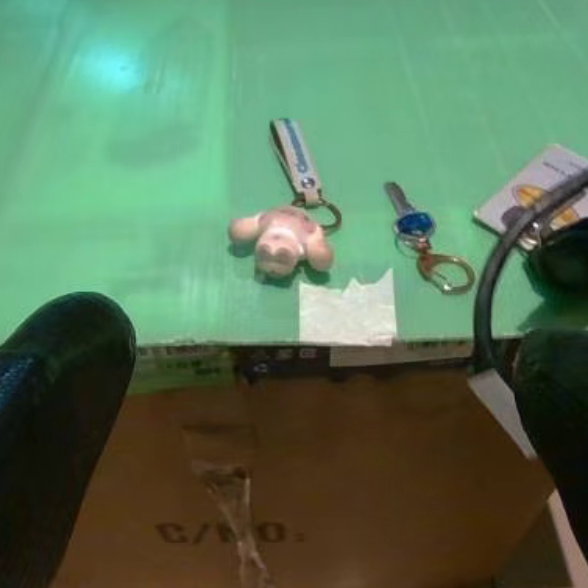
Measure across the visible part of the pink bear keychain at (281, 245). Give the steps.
Actual size ~ 3.3 cm
Opposite edges: (275, 209), (286, 275)
Size in pixels = sqrt((286 - 275)**2 + (275 - 209)**2) = 67 px
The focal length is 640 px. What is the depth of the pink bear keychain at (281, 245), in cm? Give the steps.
Distance from the camera = focal length * actual size / size in pixels = 640 * 3.3 / 67 = 31.5 cm
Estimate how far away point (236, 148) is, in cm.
38.6
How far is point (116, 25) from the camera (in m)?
0.504
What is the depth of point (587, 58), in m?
0.433
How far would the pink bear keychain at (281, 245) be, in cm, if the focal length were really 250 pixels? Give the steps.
Distance from the camera = focal length * actual size / size in pixels = 250 * 3.3 / 67 = 12.3 cm
